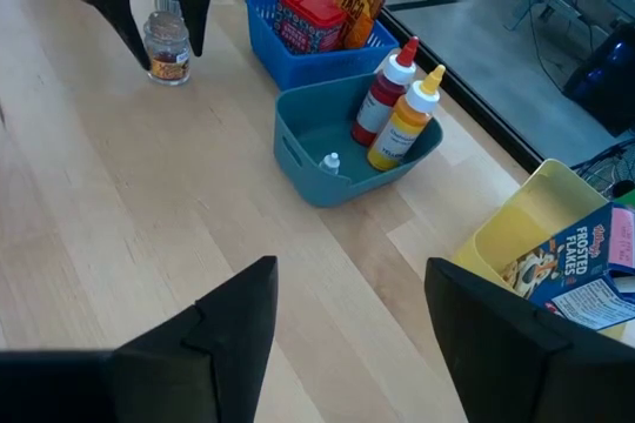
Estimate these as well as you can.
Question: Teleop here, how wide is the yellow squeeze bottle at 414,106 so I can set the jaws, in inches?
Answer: 1.3 inches

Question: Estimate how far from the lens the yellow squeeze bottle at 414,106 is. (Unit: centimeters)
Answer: 33.7 centimeters

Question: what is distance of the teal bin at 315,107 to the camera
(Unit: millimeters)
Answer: 376 millimeters

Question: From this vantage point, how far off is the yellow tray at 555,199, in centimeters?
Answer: 40.1 centimeters

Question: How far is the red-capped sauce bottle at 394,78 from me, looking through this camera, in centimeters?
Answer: 34.9 centimeters

